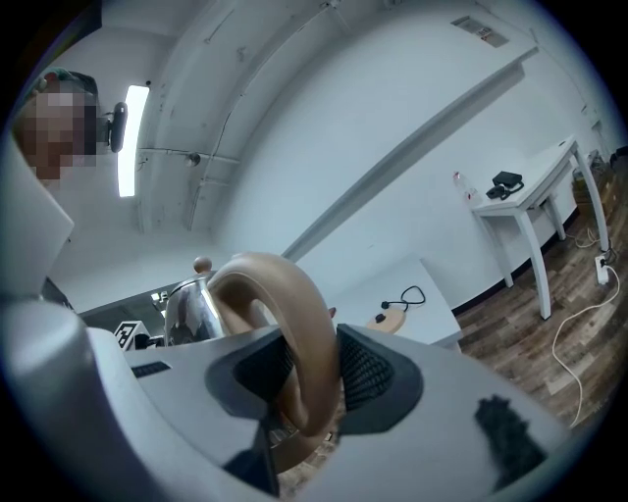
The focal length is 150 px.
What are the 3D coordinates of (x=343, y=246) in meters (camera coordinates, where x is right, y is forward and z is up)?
(0.284, 1.430, 0.030)

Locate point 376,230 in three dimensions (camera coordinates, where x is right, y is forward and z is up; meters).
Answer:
(0.537, 1.234, 0.164)

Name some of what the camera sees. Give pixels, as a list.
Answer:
- tan handle [294,333]

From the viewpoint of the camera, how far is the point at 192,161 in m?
1.283

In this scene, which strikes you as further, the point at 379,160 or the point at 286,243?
the point at 286,243

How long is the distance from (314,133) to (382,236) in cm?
115.5

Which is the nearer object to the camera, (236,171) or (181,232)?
(236,171)

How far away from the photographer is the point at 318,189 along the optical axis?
129.8cm

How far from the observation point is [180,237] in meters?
2.234

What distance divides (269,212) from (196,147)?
4.814 feet

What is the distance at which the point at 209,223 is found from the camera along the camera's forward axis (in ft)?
8.604

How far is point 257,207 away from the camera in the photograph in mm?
1799

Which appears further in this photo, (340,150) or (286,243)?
(286,243)

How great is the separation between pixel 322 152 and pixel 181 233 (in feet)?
9.569

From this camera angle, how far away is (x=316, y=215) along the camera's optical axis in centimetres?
135.7

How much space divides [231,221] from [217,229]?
2.051 ft

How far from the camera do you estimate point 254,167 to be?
1.711m

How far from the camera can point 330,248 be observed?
1515 millimetres
